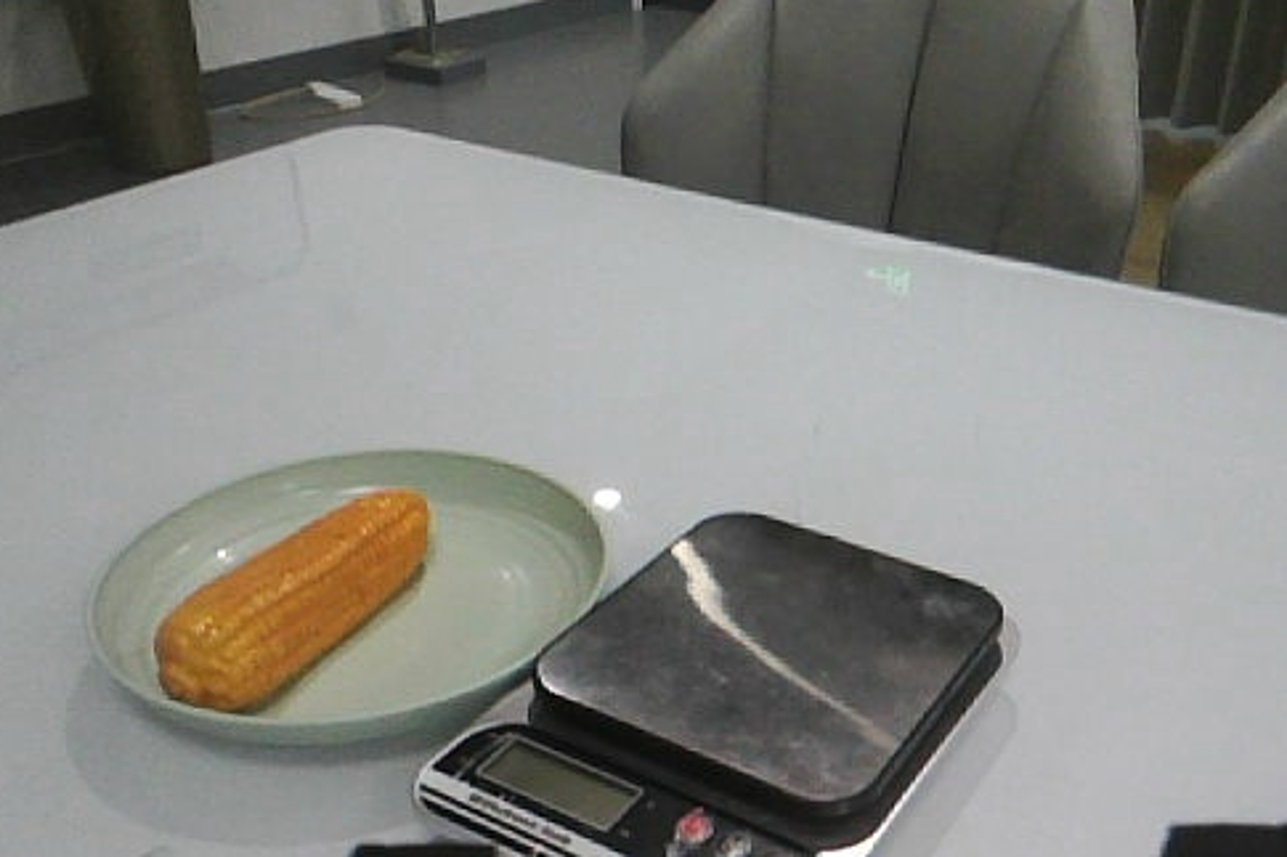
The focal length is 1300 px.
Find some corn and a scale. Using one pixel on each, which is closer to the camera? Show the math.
Corn: at (253, 630), depth ~ 47.2 cm
Scale: at (712, 749), depth ~ 42.7 cm
Compare the depths: 42.7 < 47.2
Answer: scale
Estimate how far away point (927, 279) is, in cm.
88.6
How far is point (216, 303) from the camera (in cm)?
81.7
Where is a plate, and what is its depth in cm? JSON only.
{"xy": [518, 558], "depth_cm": 57.3}
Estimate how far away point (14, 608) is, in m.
0.55
